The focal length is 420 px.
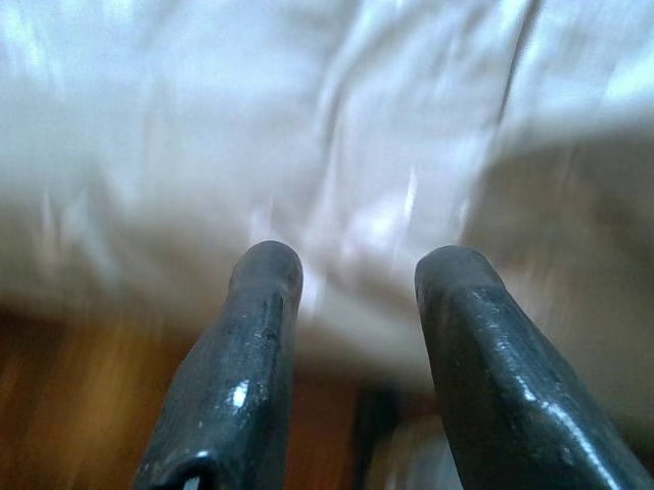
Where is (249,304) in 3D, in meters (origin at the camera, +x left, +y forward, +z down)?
(0.014, 0.069, 0.010)

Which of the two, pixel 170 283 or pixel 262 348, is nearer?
pixel 262 348

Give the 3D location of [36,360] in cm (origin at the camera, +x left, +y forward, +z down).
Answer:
(61.2, 82.6, 23.8)

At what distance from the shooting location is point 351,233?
0.869ft

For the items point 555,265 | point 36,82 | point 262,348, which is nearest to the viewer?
point 262,348

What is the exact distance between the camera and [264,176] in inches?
10.58

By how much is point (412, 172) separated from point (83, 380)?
89.4cm

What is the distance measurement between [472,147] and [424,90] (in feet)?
0.17

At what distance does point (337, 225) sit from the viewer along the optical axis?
0.873 feet

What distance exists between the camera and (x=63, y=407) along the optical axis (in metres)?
0.87

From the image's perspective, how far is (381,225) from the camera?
26.5 cm

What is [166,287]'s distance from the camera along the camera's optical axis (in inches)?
10.53

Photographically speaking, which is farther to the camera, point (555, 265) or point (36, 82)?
point (36, 82)

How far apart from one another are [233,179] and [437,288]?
0.683 feet

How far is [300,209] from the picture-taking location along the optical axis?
26.8 cm

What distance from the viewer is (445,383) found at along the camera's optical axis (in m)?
0.08

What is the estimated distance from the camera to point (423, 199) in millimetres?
265

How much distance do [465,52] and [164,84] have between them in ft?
0.69

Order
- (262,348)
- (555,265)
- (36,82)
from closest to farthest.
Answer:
(262,348)
(555,265)
(36,82)

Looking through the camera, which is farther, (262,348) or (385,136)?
(385,136)

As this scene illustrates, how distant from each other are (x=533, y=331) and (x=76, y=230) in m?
0.29

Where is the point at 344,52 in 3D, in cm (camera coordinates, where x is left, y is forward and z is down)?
(-0.9, 28.0, -13.5)
